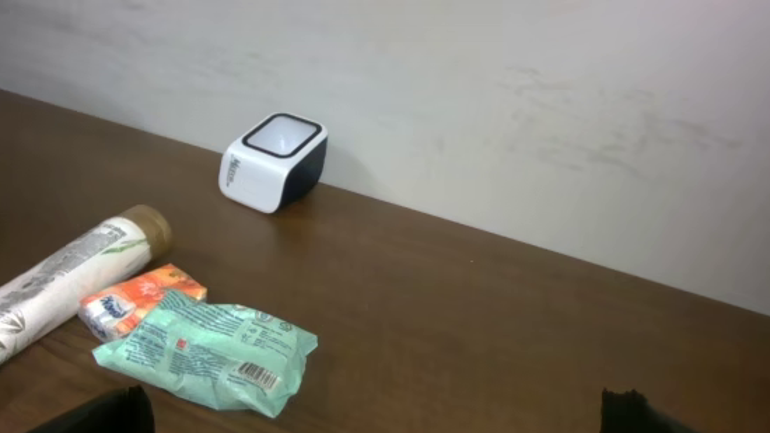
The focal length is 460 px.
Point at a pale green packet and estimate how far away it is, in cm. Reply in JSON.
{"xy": [217, 352], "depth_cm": 29.0}
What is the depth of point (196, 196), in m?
0.540
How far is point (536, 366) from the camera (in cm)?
38.7
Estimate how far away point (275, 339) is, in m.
0.306
